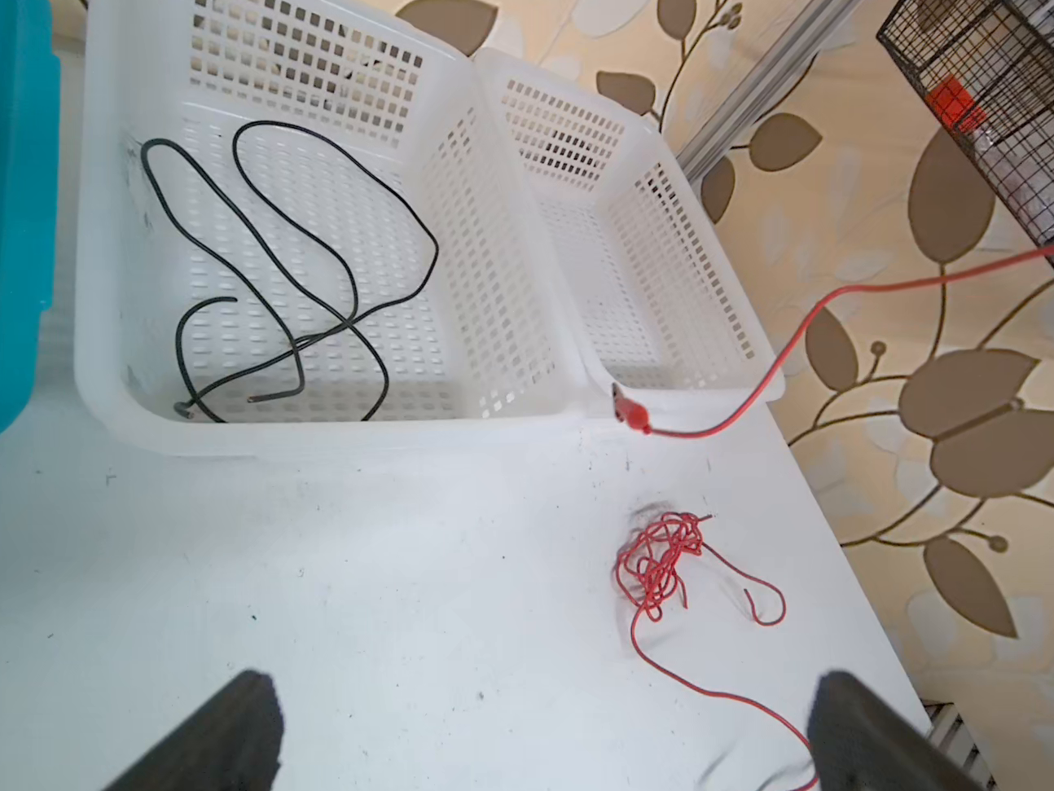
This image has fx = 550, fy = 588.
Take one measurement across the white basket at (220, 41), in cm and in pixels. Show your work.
True size ≈ 26.9 cm
Edge pixels: (82, 184), (526, 188)
Apparent size = √((526 − 82)² + (188 − 184)²) = 444 px
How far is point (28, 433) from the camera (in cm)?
27.5
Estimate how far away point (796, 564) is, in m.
0.579
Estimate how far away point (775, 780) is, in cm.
43.6
